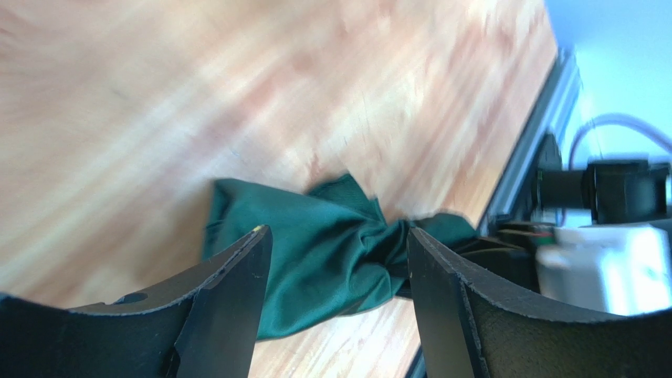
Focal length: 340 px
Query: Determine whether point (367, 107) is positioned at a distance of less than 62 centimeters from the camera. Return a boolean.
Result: true
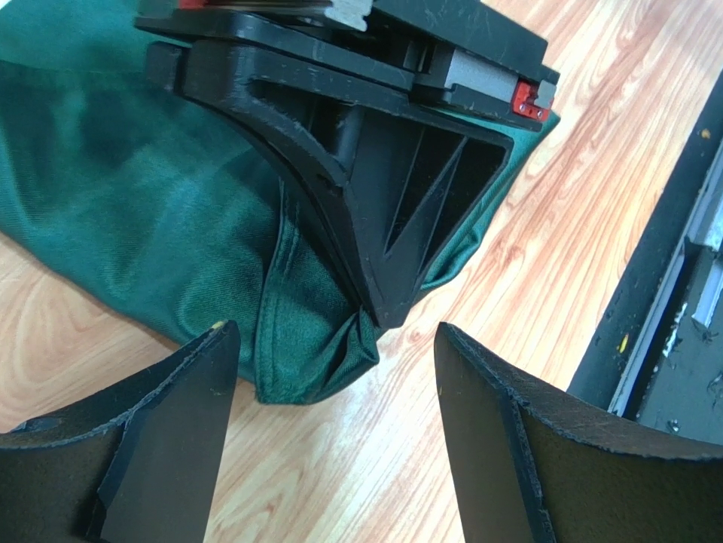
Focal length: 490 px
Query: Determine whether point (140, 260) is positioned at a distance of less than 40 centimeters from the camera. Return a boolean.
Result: true
